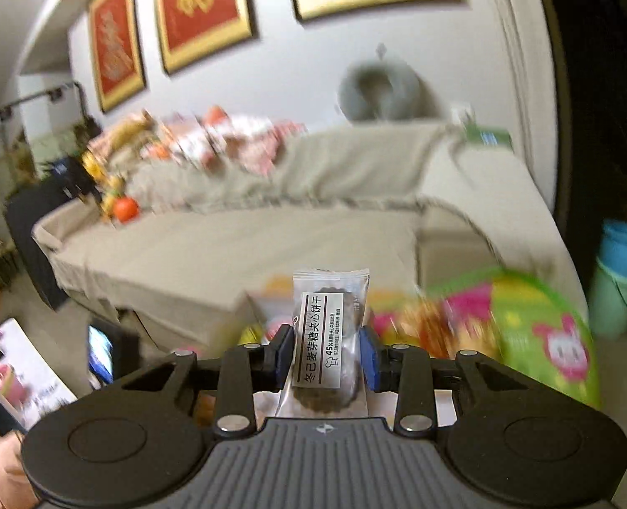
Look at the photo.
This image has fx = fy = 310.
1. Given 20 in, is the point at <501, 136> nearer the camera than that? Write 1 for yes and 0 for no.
0
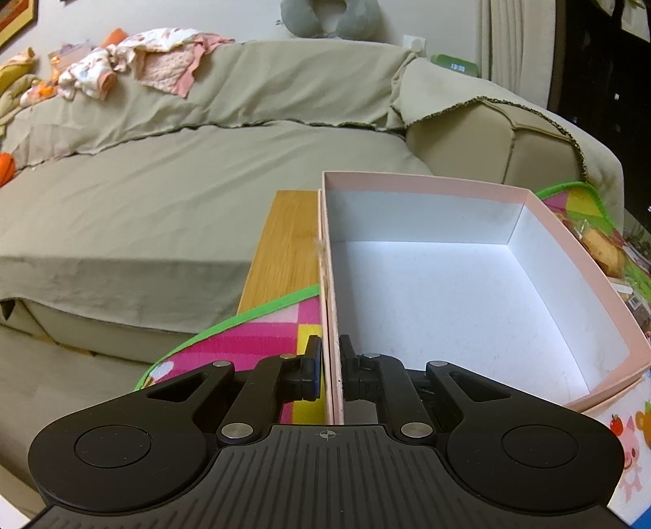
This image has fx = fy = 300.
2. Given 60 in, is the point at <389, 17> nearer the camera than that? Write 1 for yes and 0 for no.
1
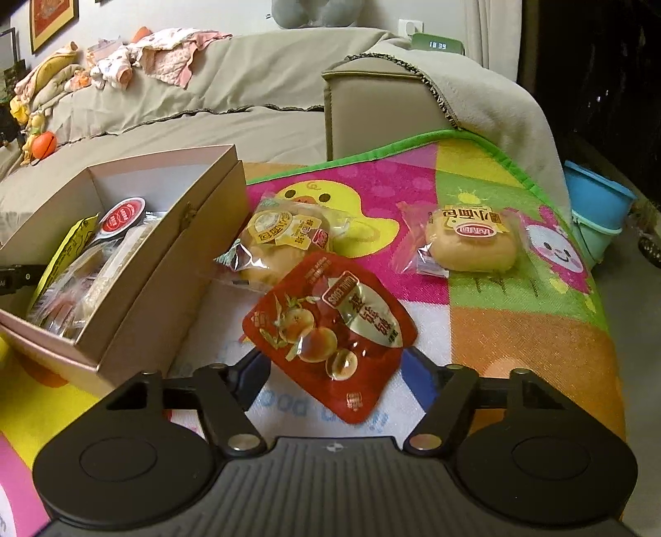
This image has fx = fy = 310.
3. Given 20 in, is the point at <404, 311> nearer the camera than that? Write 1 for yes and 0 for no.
1
